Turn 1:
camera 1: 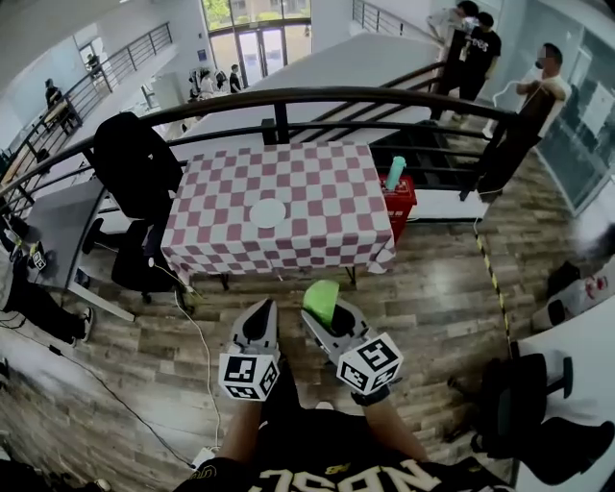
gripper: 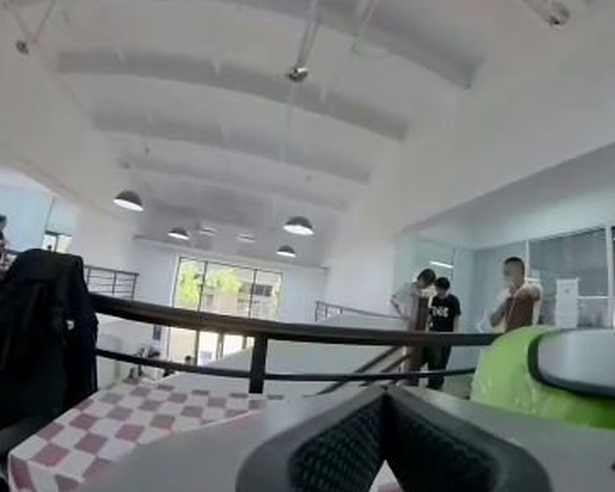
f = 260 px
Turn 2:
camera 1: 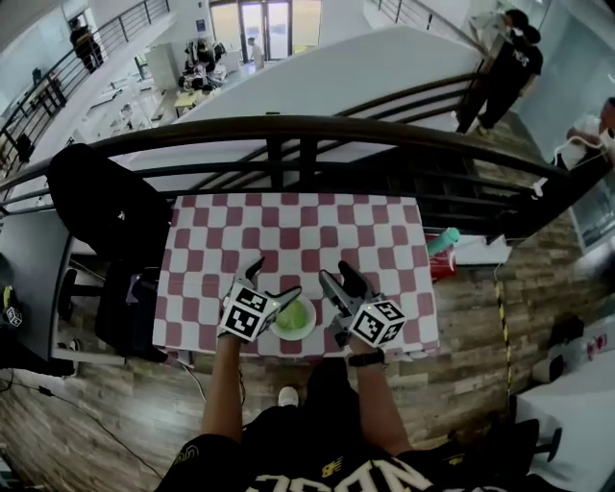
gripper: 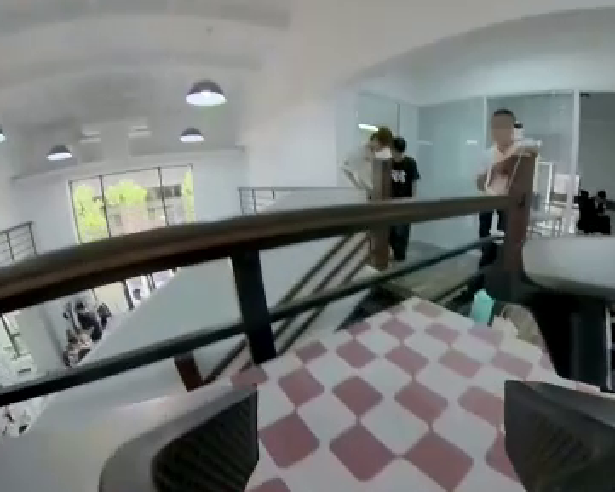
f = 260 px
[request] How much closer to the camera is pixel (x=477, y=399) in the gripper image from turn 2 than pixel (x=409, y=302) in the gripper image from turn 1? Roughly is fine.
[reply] 2.8 metres.
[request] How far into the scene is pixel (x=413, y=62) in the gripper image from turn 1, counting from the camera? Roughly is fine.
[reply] 2.2 metres.
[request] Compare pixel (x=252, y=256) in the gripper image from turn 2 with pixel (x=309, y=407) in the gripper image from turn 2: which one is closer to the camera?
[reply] Pixel (x=309, y=407) in the gripper image from turn 2.
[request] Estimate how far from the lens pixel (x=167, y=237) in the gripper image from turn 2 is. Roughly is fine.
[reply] 0.5 metres.
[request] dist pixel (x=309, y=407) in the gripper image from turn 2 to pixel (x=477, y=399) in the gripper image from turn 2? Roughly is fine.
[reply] 0.3 metres.
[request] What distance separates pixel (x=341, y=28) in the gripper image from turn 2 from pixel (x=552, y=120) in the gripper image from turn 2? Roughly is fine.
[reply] 2.9 metres.
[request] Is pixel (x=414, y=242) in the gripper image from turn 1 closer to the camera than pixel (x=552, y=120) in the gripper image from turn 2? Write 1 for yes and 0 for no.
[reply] 0
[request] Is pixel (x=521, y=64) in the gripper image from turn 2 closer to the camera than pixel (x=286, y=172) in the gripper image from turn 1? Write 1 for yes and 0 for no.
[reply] 1
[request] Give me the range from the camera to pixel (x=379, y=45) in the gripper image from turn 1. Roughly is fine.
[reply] 2.1 metres.
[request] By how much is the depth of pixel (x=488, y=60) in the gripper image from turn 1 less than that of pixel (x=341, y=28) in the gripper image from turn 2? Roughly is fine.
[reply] 0.6 metres.
